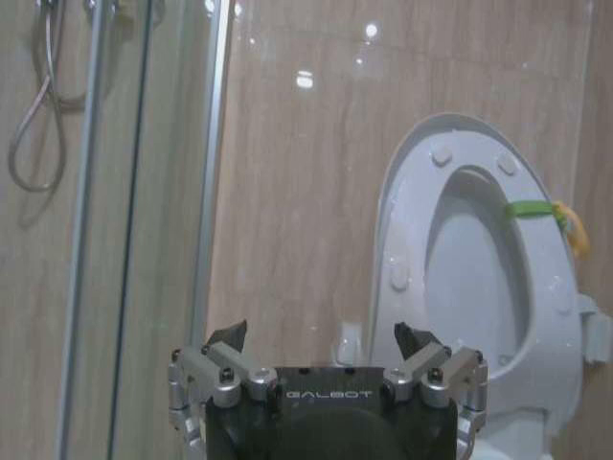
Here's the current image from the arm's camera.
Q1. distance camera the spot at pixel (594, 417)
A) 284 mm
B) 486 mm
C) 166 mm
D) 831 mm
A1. D) 831 mm

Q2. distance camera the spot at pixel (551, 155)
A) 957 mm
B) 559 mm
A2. A) 957 mm

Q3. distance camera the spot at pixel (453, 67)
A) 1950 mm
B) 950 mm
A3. B) 950 mm

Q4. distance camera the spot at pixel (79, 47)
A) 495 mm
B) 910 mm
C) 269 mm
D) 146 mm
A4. B) 910 mm

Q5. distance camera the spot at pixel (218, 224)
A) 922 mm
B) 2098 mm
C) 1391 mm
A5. A) 922 mm

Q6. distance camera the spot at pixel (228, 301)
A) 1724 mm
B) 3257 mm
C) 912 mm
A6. C) 912 mm

